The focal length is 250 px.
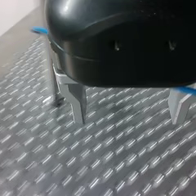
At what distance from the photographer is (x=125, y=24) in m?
0.07

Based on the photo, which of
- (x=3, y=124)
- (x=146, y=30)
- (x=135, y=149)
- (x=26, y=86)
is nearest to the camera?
(x=146, y=30)

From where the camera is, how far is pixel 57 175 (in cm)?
19.1

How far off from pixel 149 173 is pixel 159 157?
2.2 centimetres

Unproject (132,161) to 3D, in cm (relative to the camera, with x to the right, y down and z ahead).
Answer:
(2.9, 5.3, 20.7)

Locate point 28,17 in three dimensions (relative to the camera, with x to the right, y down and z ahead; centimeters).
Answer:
(-14.7, -17.0, 54.2)

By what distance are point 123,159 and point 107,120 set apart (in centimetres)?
5.6

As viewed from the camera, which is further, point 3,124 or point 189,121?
point 189,121

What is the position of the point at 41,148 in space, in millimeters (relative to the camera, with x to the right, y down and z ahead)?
(-48, 43, 215)

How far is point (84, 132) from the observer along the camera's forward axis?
0.776 ft

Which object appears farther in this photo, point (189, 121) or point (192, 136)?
point (189, 121)

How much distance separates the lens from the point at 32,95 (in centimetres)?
28.5

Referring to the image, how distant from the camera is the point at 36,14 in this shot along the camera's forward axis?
563 millimetres

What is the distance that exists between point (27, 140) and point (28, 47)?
0.22 meters

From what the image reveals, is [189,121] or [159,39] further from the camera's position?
[189,121]

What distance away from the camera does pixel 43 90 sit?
0.973 ft

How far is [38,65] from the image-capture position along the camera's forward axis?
1.157 feet

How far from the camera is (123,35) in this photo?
0.252 feet

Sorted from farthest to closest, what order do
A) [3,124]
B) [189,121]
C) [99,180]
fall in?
[189,121], [3,124], [99,180]

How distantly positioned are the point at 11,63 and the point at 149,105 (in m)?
0.20

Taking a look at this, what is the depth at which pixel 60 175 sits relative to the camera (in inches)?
7.51

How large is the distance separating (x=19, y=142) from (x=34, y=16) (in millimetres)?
396

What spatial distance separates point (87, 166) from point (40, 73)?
0.561 feet
